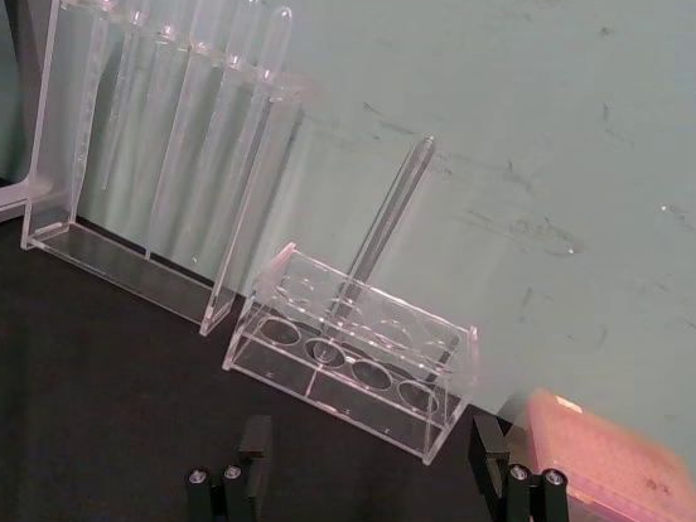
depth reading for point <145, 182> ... 0.406 m
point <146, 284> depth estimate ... 0.376 m
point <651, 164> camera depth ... 0.321 m
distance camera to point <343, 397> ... 0.347 m
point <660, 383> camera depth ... 0.370 m
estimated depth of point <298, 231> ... 0.394 m
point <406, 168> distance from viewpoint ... 0.358 m
